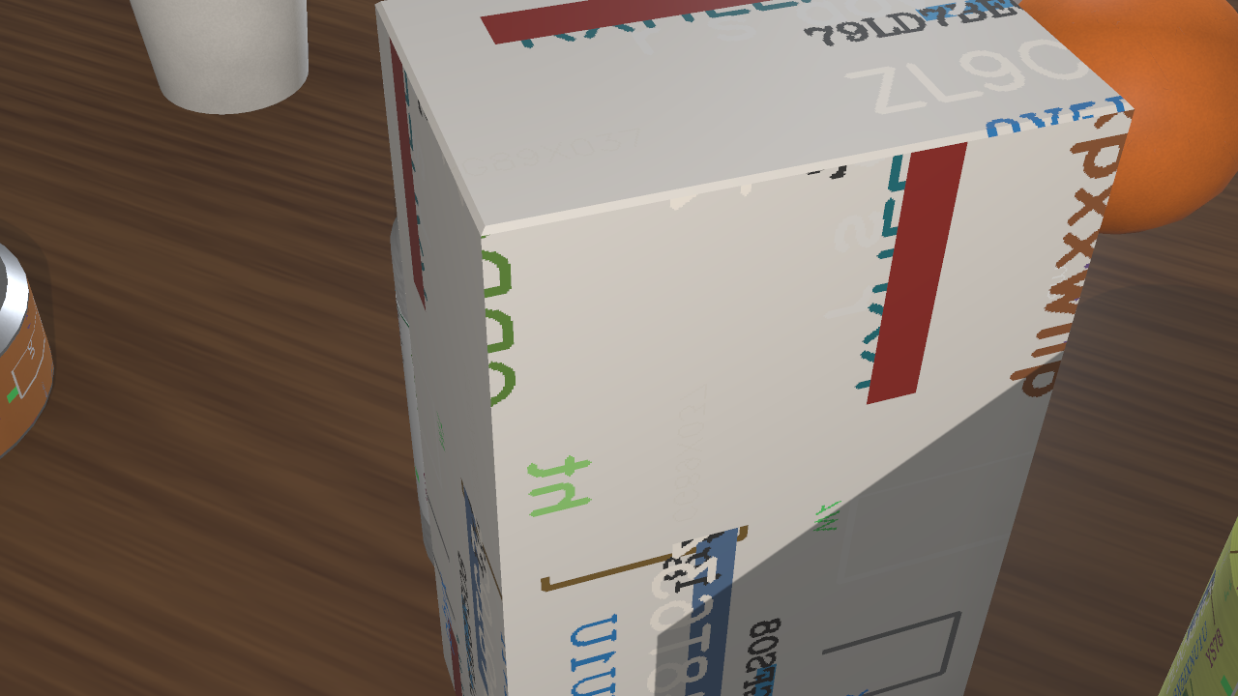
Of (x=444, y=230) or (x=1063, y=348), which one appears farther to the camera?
(x=1063, y=348)

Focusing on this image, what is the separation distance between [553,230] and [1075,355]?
26.6cm

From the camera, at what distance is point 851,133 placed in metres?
0.193

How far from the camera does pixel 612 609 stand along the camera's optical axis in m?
0.233

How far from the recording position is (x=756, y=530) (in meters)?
0.233

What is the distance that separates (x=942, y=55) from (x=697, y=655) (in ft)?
0.357

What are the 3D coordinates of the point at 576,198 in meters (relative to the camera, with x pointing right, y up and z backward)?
(-0.005, 0.019, -0.181)

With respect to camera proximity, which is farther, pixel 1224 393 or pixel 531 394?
pixel 1224 393

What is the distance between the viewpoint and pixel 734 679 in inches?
10.18

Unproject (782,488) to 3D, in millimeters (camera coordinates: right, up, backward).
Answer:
(26, -22, -228)

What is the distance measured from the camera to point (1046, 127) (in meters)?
0.197

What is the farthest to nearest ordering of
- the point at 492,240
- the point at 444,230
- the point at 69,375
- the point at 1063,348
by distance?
1. the point at 69,375
2. the point at 1063,348
3. the point at 444,230
4. the point at 492,240

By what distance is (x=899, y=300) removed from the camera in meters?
0.209

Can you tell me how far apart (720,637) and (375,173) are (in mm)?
262

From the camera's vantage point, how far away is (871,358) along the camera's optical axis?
0.215 metres

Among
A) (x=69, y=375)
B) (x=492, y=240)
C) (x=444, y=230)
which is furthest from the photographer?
(x=69, y=375)

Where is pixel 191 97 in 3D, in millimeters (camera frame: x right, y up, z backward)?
(-144, 85, -490)

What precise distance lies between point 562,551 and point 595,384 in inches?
1.32

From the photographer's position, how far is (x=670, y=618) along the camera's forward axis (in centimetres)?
24.0

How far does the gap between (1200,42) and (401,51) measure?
27.4 centimetres

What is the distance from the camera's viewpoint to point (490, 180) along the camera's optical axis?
18.4cm

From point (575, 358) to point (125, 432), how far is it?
0.222 metres
